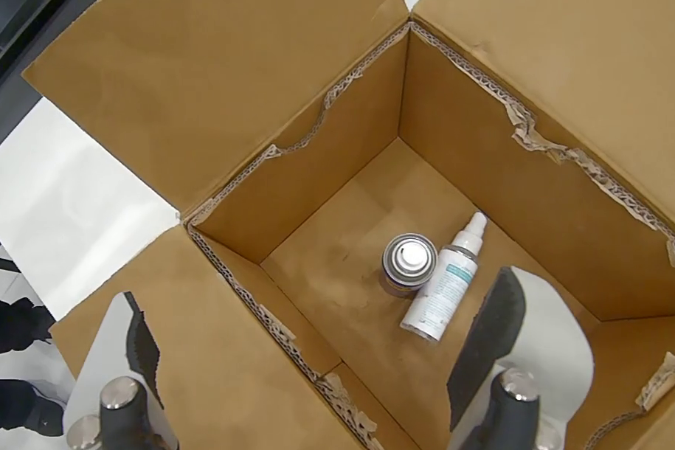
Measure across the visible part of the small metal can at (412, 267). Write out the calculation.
Physical size: about 4.4 cm
Edges: (384, 253), (429, 276)
Apparent size = sqrt((429 - 384)^2 + (276 - 253)^2) = 51 px
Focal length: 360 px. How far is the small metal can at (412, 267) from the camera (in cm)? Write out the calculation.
Depth = focal length * physical size / apparent size = 360 * 4.4 / 51 = 31.1 cm
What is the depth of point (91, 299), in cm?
25.7
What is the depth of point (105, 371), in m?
0.087
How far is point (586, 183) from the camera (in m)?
0.239
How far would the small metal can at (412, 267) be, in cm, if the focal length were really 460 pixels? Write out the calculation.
Depth = focal length * physical size / apparent size = 460 * 4.4 / 51 = 39.7 cm
